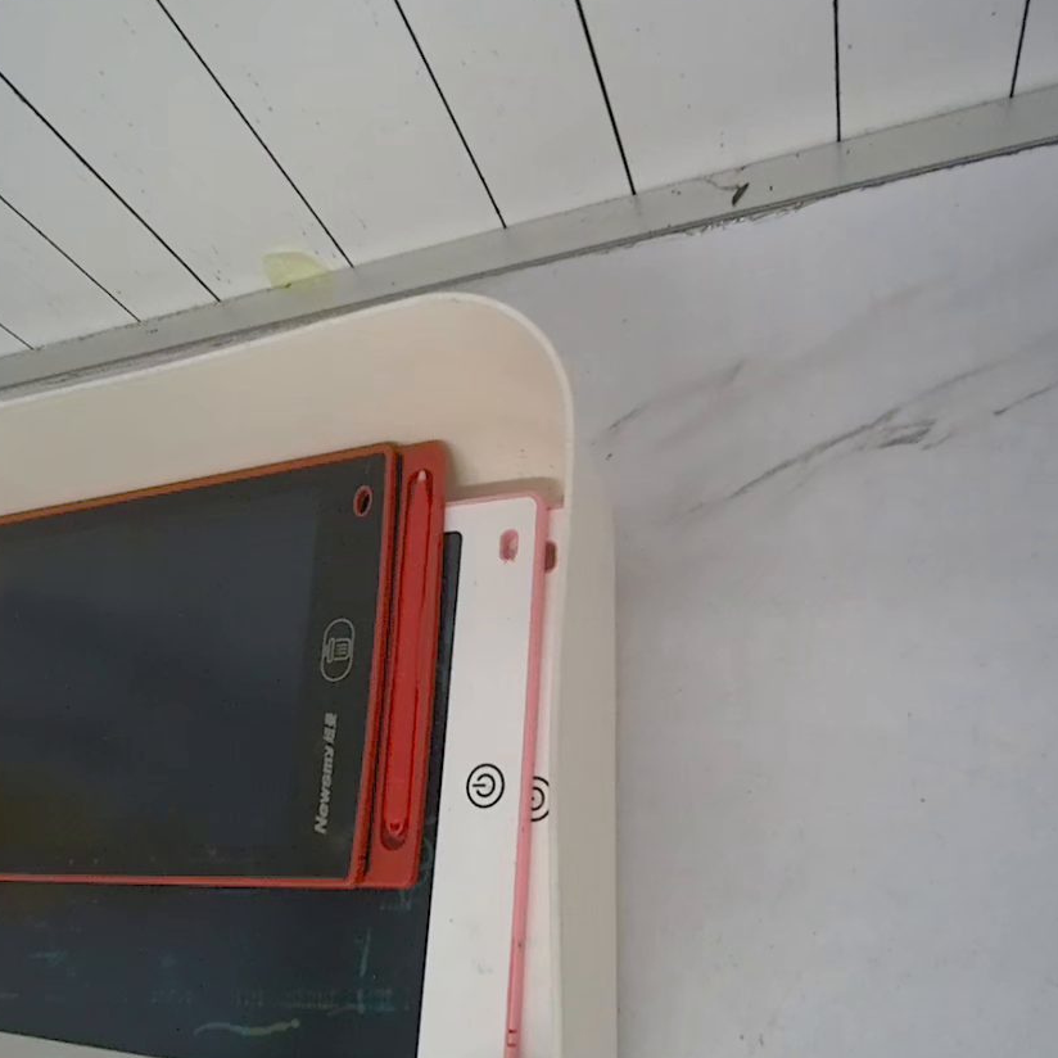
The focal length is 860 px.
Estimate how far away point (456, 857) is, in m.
0.262
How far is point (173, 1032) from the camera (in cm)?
28.1
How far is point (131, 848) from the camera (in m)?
0.305
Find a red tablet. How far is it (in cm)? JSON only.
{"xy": [173, 705], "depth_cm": 31.6}
